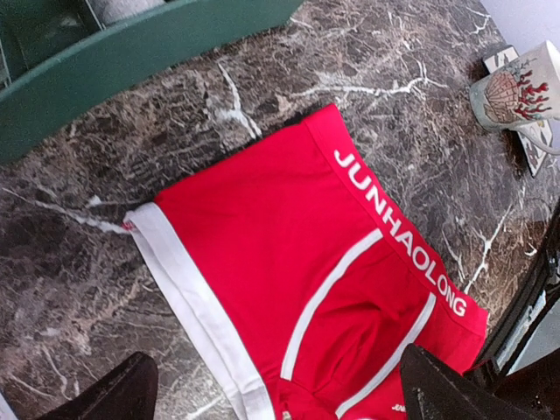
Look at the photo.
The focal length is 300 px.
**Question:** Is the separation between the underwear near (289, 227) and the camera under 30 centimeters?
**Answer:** yes

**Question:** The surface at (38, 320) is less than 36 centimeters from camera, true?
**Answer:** yes

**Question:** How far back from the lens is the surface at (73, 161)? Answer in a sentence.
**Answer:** I'd say 17.7 centimeters.

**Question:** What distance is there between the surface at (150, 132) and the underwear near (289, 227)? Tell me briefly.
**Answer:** Looks like 12.2 centimeters.

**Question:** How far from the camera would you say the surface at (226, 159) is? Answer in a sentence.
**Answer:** The depth is 20.6 centimeters.

